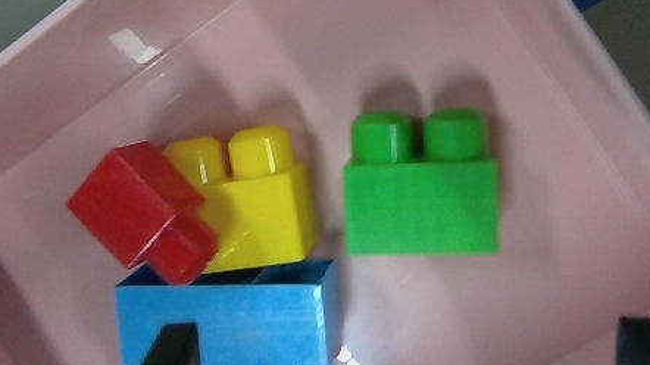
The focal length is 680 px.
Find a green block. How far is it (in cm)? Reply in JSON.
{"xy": [413, 200], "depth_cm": 27.8}
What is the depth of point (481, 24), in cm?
30.1
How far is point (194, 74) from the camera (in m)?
0.322
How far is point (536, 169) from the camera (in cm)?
30.3
